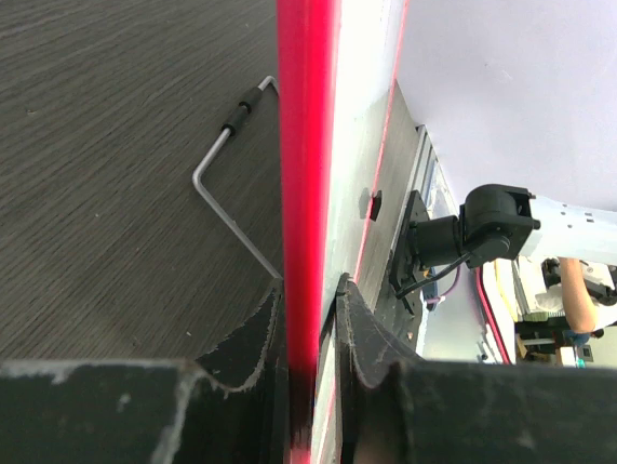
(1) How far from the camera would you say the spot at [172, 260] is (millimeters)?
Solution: 235 millimeters.
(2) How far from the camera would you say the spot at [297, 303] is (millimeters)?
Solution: 78 millimeters.
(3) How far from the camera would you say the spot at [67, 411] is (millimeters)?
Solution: 34 millimeters.
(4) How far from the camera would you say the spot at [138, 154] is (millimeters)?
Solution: 232 millimeters.
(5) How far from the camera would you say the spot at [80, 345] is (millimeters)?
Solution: 184 millimeters.
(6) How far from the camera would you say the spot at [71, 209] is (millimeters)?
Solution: 194 millimeters.
